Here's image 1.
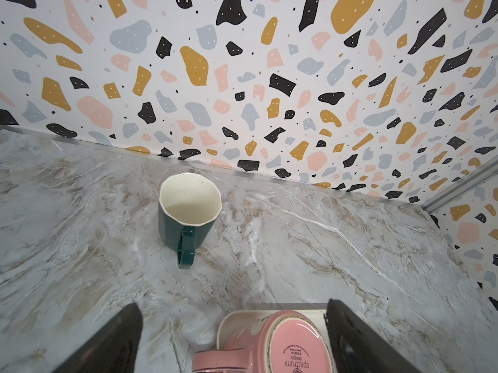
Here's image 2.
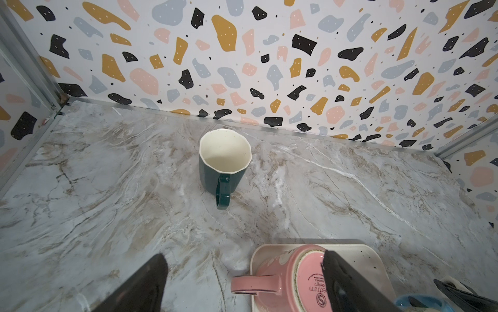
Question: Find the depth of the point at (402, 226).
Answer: 418 mm

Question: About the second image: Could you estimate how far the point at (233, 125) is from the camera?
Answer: 467 mm

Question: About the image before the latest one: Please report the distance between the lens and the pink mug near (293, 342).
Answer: 209 mm

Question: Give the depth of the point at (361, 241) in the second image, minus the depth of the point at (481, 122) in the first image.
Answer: -164 mm

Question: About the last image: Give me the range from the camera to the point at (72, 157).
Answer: 327 mm

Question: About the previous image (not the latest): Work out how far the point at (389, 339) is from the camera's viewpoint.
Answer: 386 mm

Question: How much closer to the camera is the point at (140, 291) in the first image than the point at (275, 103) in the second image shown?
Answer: 180 mm

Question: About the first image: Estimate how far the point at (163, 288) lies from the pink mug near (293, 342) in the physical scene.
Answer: 193 mm

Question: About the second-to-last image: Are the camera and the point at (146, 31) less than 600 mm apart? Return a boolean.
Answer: true

